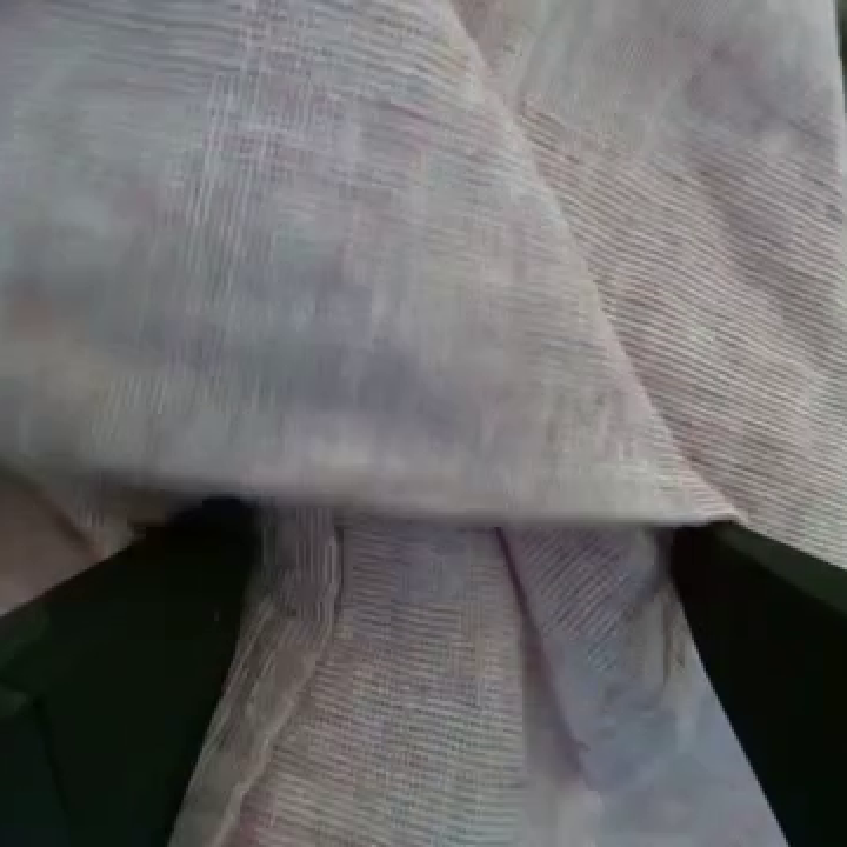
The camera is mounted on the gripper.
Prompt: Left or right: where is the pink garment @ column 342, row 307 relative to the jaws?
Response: left

